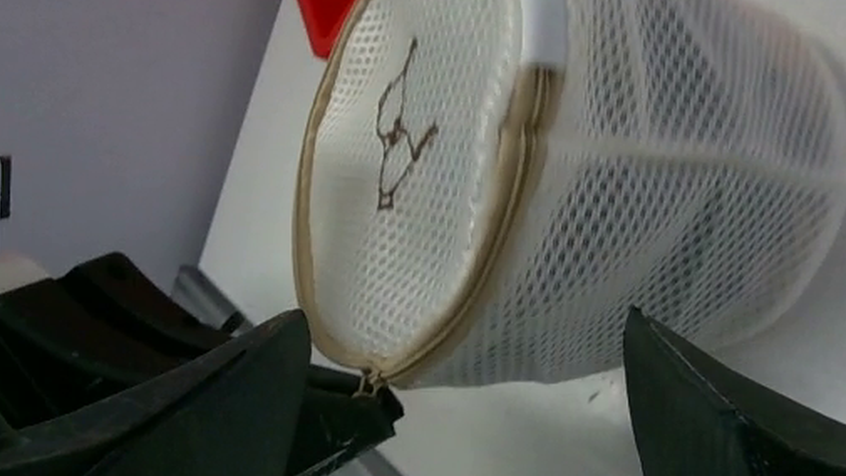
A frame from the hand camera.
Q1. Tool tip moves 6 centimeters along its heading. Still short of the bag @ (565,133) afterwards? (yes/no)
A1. no

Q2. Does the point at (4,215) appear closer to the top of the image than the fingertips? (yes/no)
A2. yes

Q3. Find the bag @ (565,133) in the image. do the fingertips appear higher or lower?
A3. lower

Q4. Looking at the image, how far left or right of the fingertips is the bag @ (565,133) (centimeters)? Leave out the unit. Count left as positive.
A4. -2.4

